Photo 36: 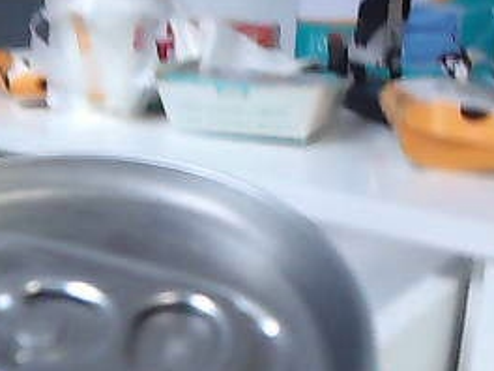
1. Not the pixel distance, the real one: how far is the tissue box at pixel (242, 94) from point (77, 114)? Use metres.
Approximately 0.152 meters.
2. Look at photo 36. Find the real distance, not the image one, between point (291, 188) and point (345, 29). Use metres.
Approximately 0.529 meters.
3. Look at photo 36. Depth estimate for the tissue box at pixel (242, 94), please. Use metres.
Approximately 0.630 meters.
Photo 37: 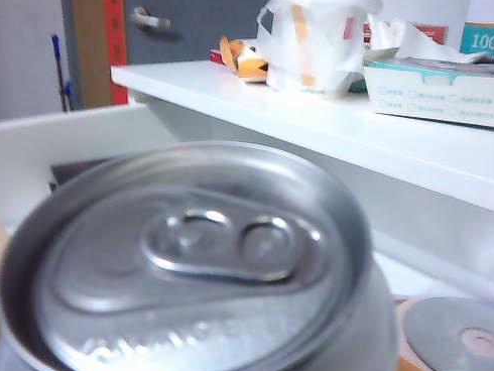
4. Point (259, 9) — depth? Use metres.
Approximately 1.203 meters.
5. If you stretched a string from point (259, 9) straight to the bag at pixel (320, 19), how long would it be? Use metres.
Approximately 0.851 meters.
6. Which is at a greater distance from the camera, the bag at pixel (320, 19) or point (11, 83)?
Point (11, 83).
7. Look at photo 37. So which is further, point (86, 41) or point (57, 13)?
Point (57, 13).
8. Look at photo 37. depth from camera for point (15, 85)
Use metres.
Approximately 2.026 meters.
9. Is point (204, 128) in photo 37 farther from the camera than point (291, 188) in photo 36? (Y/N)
Y.
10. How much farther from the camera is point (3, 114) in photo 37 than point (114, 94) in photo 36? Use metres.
1.340 meters.
